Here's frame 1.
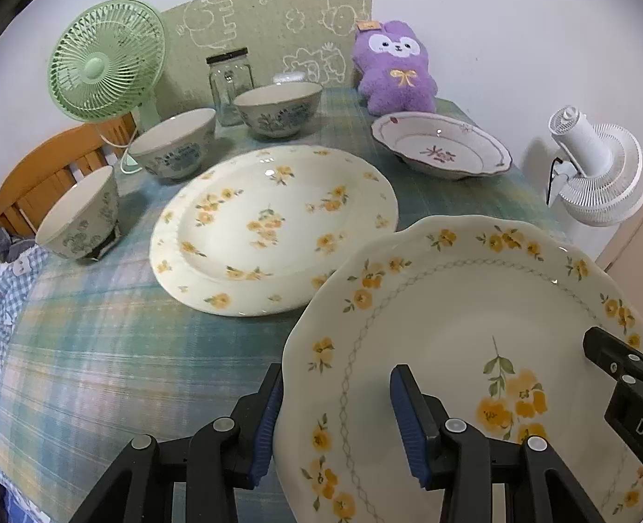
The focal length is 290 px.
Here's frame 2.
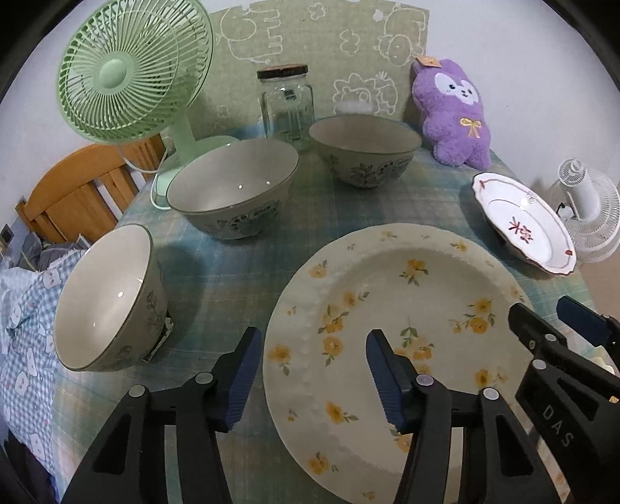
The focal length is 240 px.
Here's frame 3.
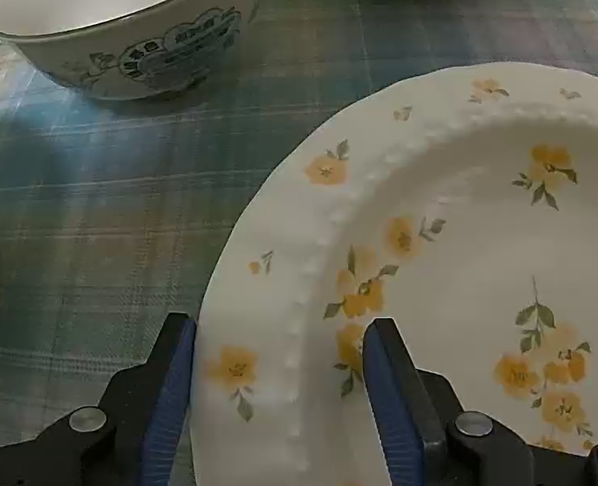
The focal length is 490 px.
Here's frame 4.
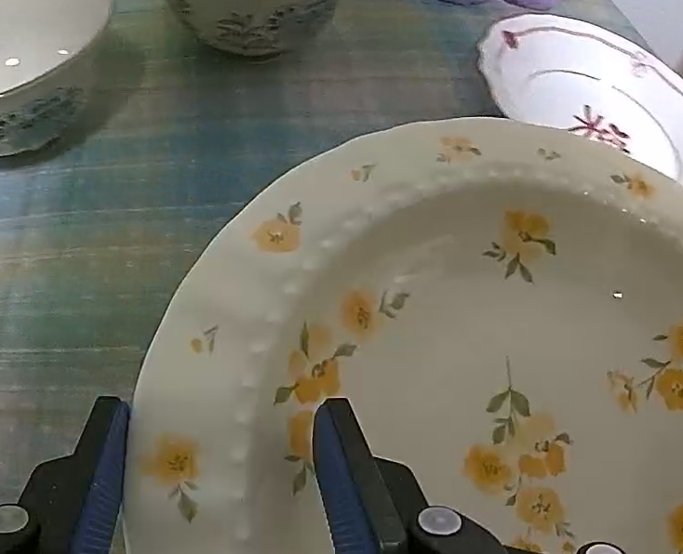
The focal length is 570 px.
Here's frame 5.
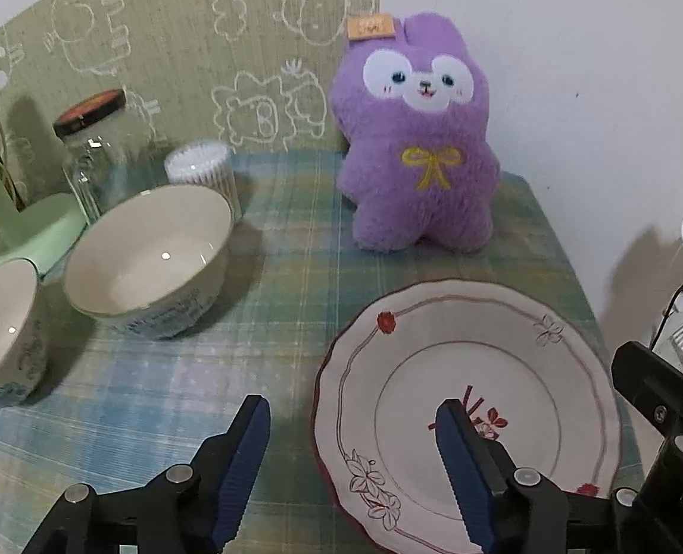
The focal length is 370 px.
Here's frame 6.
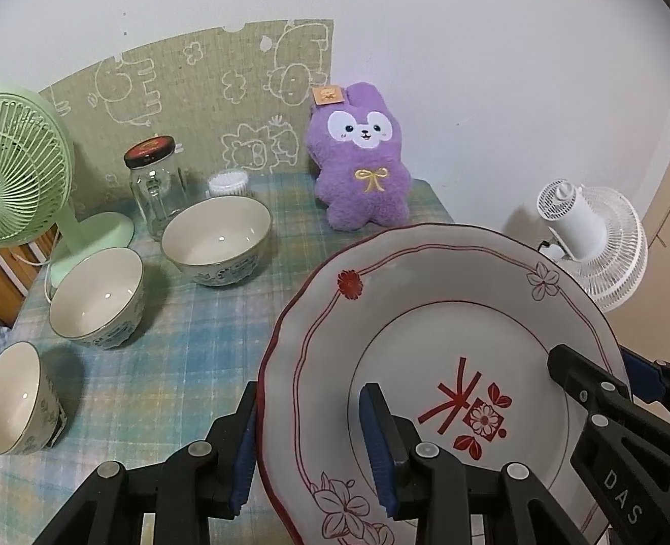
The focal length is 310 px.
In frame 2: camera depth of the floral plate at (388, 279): 177 mm
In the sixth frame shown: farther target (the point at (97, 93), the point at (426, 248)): the point at (97, 93)
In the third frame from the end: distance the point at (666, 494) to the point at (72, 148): 304 mm
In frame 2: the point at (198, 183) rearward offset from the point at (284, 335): 77 mm
